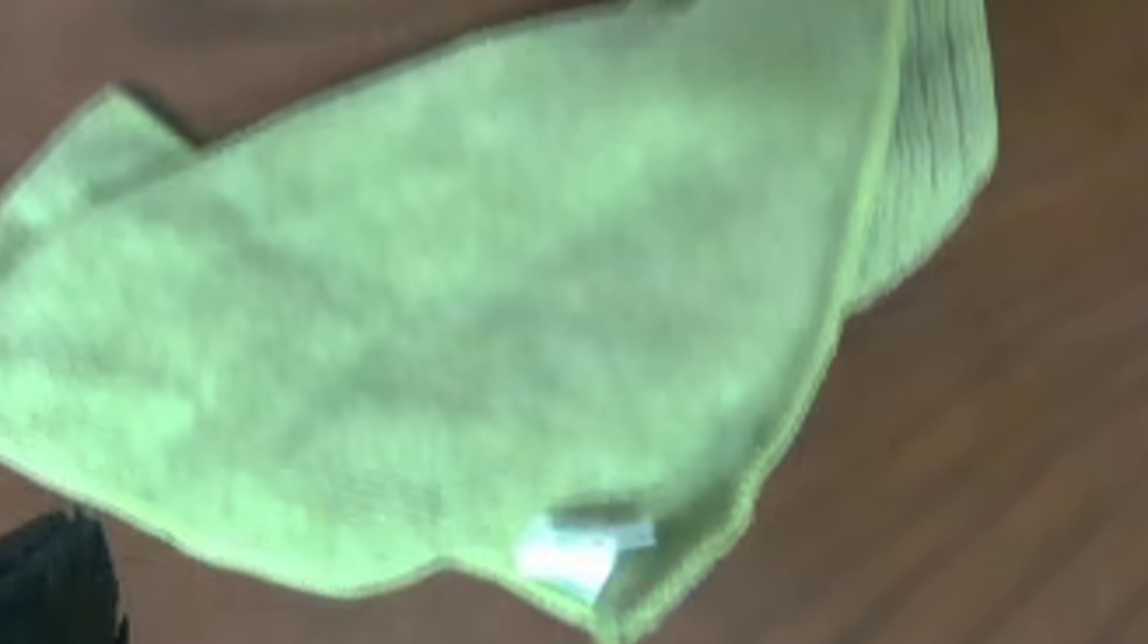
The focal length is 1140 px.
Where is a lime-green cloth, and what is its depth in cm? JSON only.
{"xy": [421, 323], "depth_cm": 26.9}
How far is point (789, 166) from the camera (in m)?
0.262
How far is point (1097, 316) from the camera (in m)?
0.266
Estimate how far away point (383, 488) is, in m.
0.256
